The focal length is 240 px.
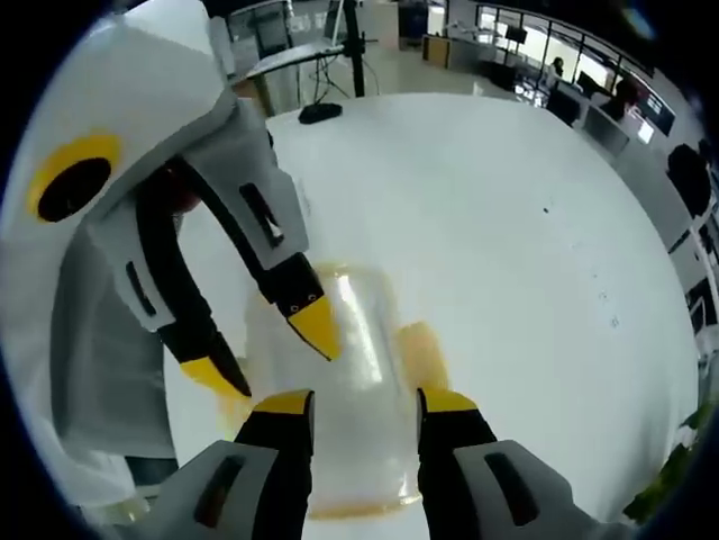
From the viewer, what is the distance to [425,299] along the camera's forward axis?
234mm

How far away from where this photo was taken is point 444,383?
0.194 meters

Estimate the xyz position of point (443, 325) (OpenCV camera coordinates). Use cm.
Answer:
(7.9, 4.8, 22.0)

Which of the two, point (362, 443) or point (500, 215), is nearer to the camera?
point (362, 443)

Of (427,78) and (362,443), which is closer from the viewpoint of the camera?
(362,443)

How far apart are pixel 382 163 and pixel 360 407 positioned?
33.1 centimetres

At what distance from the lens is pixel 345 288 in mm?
246

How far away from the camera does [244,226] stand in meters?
0.077

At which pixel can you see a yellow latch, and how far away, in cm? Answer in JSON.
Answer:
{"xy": [425, 349], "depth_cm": 21.1}

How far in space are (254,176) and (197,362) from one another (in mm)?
92

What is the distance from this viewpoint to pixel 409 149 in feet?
1.179

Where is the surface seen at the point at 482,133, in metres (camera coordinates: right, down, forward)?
(0.258, -0.307, 0.395)

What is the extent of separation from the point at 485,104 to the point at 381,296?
2.252 ft

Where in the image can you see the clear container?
(342, 383)

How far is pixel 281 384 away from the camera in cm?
20.4

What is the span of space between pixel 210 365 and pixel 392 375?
0.510ft

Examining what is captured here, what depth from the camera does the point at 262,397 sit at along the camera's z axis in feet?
0.649

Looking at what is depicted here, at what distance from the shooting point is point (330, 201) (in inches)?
12.04

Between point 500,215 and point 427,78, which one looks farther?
point 427,78
